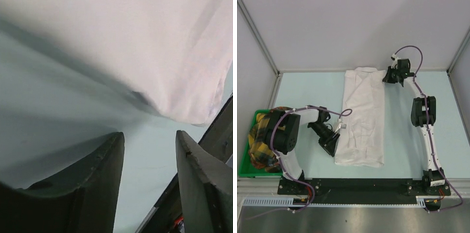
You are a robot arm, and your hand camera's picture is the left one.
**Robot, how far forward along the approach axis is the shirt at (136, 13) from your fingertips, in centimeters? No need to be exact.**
2 centimeters or so.

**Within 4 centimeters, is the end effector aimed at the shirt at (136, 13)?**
Nope

